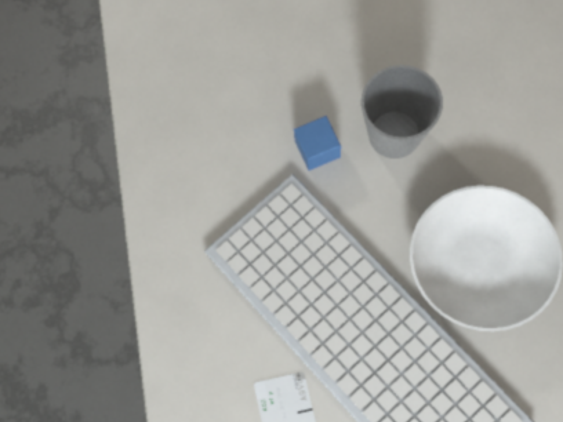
Let me know the depth of the bowl at (486, 258). Give it in mm.
Answer: 870
What's the z-distance of the cup at (400, 109) from the camera? Give it in mm.
Answer: 915
What's the range from the camera to the card at (287, 419)? Give it in mm.
Answer: 837
the depth at point (489, 237)? Give it in mm.
Answer: 876
